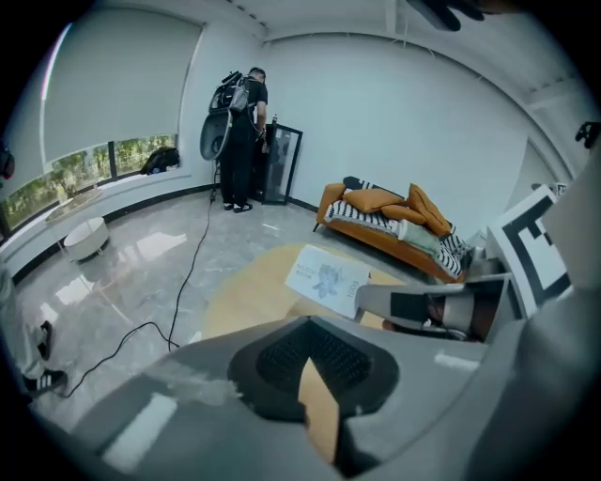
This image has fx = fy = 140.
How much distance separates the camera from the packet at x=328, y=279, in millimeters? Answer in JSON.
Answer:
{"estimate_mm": 163}
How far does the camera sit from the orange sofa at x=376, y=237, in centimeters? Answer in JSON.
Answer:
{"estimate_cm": 119.0}
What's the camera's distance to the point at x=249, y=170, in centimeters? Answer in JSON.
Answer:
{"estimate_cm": 131.9}
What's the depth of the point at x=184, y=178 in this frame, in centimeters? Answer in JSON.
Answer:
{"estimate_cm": 145.9}
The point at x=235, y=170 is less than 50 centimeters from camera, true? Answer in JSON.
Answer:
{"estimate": false}
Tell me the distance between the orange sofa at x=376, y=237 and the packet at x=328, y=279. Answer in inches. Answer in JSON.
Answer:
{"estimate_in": 46.9}
